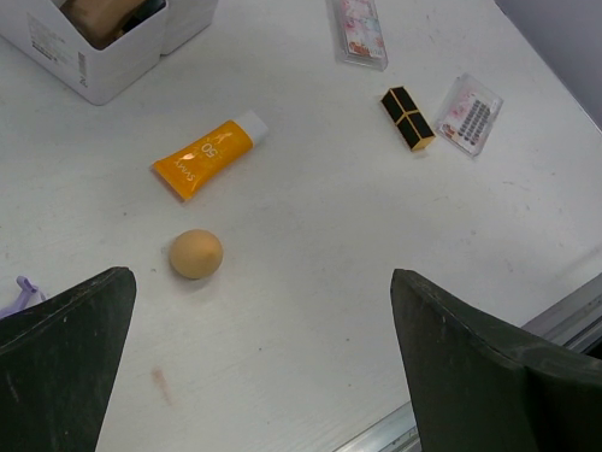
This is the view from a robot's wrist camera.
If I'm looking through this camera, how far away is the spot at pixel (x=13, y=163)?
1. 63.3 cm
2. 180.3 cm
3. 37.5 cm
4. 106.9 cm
3
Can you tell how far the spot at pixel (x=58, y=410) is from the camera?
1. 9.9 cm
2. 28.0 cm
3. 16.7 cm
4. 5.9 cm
1
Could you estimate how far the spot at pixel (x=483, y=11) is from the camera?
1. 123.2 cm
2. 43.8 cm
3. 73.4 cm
3
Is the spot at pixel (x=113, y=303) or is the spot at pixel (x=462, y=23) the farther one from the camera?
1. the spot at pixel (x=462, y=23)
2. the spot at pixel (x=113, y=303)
1
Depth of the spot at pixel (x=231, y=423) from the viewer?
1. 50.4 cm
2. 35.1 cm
2
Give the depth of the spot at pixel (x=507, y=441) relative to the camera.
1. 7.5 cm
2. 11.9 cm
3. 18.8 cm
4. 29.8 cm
1
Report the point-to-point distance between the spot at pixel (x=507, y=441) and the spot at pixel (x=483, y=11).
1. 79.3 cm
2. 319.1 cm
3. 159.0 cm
1
